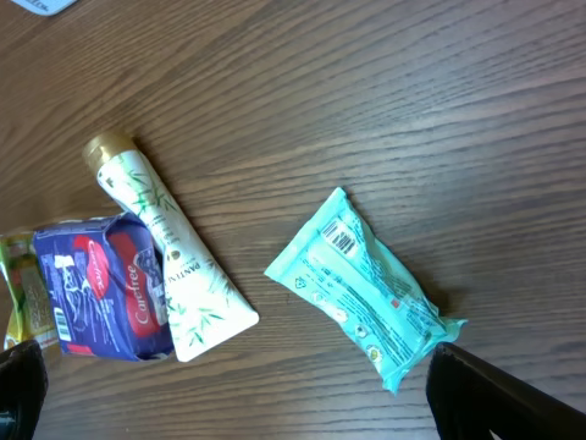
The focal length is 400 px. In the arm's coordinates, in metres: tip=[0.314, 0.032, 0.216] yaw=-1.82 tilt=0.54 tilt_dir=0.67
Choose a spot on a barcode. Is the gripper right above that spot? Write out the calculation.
Barcode: at (338, 238)
Going straight down, the gripper lands at: (361, 240)
Gap right in the picture ≈ -0.016 m
Gap up in the picture ≈ 0.000 m
Picture right, in the arm's axes = (cos(yaw), sin(yaw)) = (cos(-1.82), sin(-1.82)) = (-0.247, -0.969)
Picture up, in the arm's axes = (-sin(yaw), cos(yaw)) = (0.969, -0.247)
Move = gap right · picture right + gap up · picture up = -0.016 · (-0.247, -0.969) + 0.000 · (0.969, -0.247) = (0.004, 0.016) m
Goal = tip + move = (0.314, 0.032) + (0.004, 0.016) = (0.318, 0.048) m
Length of the move = √(0.004² + 0.016²) = 0.016 m
Lined up (within 0.02 m)? 0.016 < 0.02, so yes
